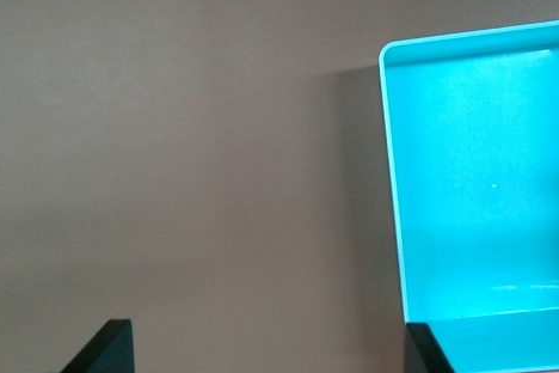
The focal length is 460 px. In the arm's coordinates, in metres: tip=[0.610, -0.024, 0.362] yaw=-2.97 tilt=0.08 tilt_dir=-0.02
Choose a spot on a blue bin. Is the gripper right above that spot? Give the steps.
Blue bin: at (528, 129)
Spot straight below the gripper: (317, 185)
Offset right in the image ≈ 0.231 m
Offset up in the image ≈ 0.060 m
Image right, in the arm's axes = (cos(yaw), sin(yaw)) = (cos(-2.97), sin(-2.97)) = (-0.985, -0.171)
Image up, in the arm's axes = (-sin(yaw), cos(yaw)) = (0.171, -0.985)
Move = offset right × image right + offset up × image up = 0.231 × (-0.985, -0.171) + 0.060 × (0.171, -0.985) = (-0.217, -0.099) m
Target = tip + move = (0.610, -0.024) + (-0.217, -0.099) = (0.393, -0.123) m
Distance to move = √((-0.217)² + (-0.099)²) = 0.239 m
Lined up (within 0.02 m)? 0.239 ≥ 0.02, so no
